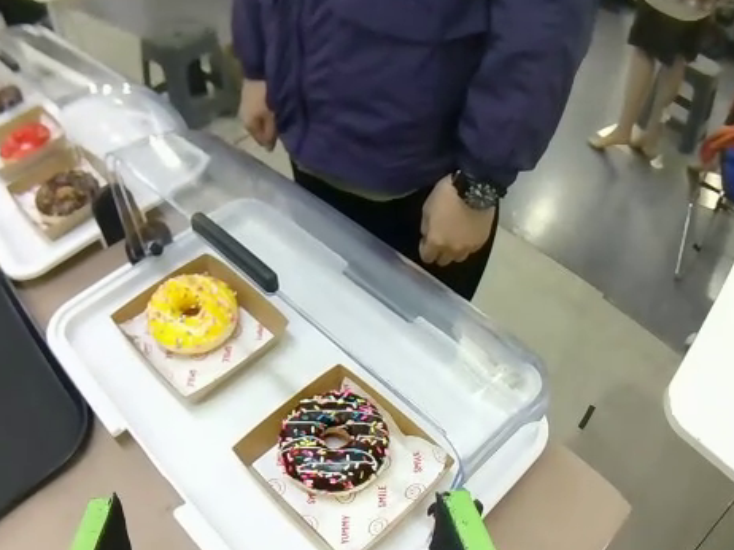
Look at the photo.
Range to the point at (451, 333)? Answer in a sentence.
The estimated depth of the point at (451, 333) from the camera is 394mm.
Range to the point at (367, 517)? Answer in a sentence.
The estimated depth of the point at (367, 517) from the camera is 448mm.
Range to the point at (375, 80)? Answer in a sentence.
The estimated depth of the point at (375, 80) from the camera is 648mm.
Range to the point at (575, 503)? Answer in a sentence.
The estimated depth of the point at (575, 503) from the camera is 472mm.
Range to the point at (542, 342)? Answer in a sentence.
The estimated depth of the point at (542, 342) from the camera is 1594mm.
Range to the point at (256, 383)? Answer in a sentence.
The estimated depth of the point at (256, 383) from the camera is 538mm.
